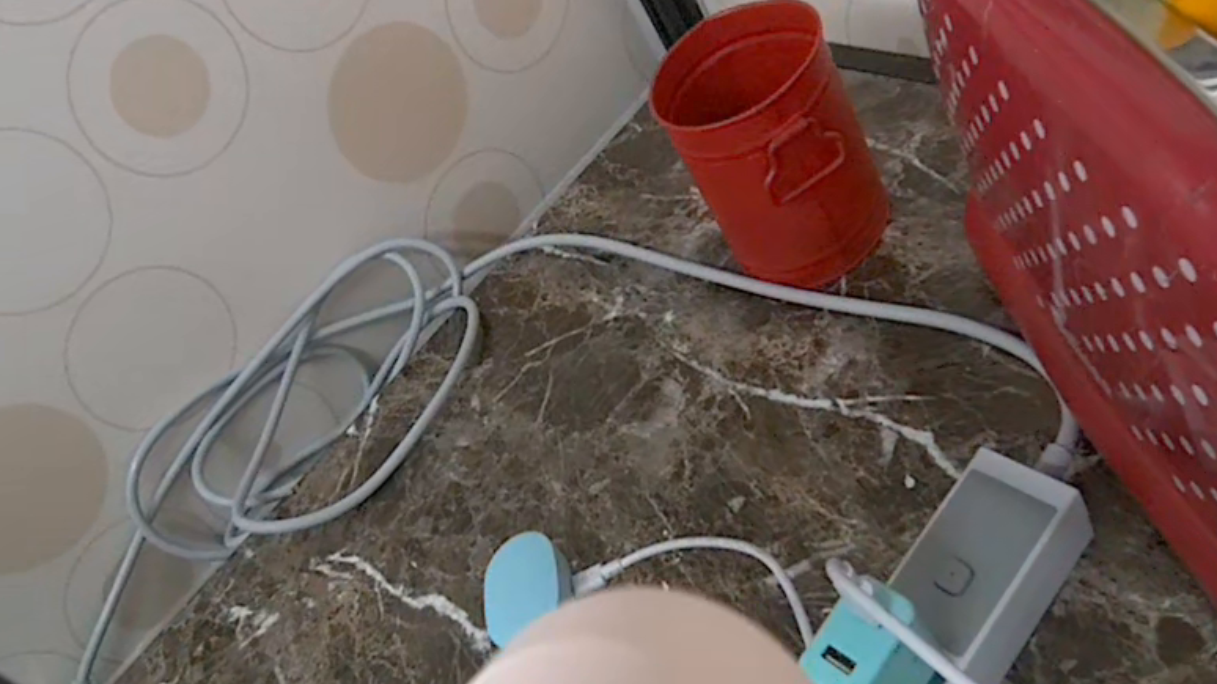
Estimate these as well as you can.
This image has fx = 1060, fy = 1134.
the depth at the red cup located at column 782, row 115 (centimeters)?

About 50.3 centimeters

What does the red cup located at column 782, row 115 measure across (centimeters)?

About 8.4 centimeters

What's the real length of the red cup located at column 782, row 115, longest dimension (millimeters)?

About 148 millimeters

